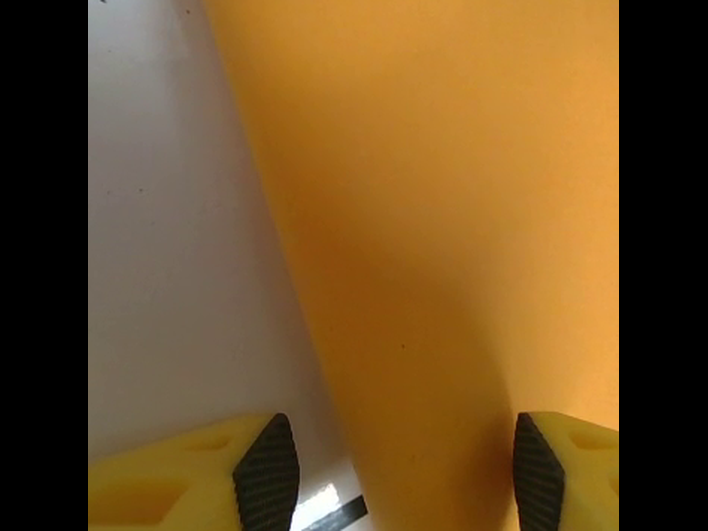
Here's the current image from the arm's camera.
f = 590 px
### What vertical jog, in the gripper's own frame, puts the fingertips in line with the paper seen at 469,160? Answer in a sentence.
To bring the jaws onto the paper seen at 469,160 vertically in the wrist view, the gripper should travel 3.8 centimetres up.

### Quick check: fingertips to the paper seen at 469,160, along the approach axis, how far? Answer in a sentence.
The paper seen at 469,160 lies ahead of the gripper tips, along the gripper axis, by 2.4 centimetres.

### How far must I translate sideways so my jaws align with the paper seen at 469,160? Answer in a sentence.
In the left-right direction, the paper seen at 469,160 is displaced from the claw by 1.1 centimetres to the right.

